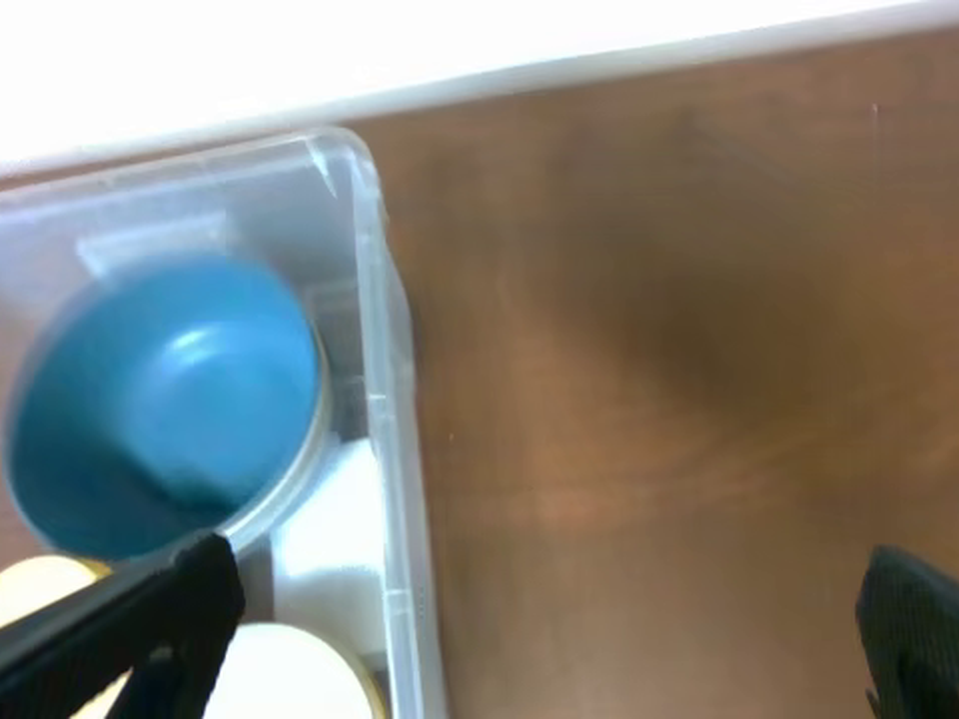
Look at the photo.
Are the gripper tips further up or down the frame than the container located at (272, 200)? Down.
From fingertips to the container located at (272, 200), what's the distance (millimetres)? 314 mm.
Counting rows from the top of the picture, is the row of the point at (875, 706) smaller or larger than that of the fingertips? Larger.
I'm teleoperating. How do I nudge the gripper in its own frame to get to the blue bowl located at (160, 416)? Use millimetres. Left by 230 mm, down by 123 mm and forward by 265 mm.
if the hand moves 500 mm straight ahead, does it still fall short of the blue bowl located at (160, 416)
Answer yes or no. No.
